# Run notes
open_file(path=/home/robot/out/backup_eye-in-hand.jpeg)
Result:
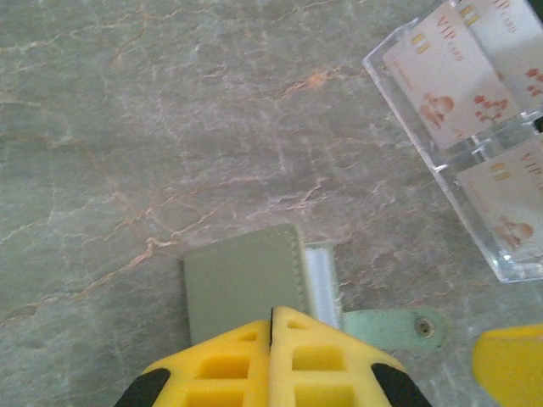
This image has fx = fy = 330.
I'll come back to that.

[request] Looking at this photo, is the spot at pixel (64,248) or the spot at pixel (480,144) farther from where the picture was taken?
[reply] spot at pixel (480,144)
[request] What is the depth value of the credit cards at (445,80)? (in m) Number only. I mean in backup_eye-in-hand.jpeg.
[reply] 0.230
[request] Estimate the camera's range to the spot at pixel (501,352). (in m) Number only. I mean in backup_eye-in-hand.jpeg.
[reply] 0.117
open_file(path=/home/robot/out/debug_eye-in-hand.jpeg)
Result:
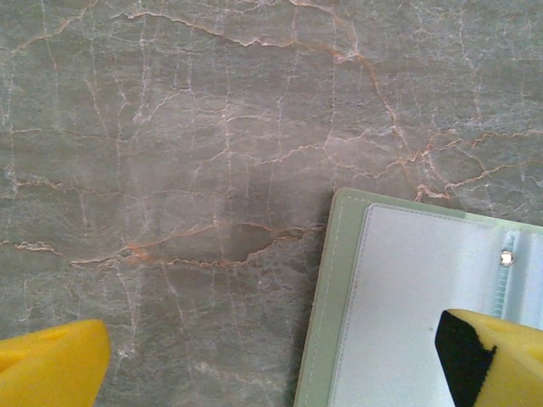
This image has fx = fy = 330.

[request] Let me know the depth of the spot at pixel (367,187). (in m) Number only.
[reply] 0.143
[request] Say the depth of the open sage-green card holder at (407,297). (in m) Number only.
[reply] 0.143
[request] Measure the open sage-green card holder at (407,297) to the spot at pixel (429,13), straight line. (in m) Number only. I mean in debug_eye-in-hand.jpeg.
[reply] 0.123
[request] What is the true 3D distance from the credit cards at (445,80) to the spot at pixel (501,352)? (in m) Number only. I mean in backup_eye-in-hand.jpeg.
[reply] 0.184
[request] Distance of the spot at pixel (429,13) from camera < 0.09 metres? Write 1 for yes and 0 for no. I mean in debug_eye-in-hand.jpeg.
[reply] 0
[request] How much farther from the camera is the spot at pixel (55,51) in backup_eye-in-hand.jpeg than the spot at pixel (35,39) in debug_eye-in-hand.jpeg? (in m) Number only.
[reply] 0.033
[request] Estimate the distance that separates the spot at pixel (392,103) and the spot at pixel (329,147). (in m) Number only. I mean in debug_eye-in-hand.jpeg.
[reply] 0.033
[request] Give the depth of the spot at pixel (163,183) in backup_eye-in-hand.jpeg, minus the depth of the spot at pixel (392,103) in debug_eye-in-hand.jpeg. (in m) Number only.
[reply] 0.032
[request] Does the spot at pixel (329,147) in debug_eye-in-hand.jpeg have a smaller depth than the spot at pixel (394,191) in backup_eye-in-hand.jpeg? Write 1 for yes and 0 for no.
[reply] 1
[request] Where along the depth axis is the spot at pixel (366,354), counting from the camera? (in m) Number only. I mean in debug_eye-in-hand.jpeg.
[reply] 0.142
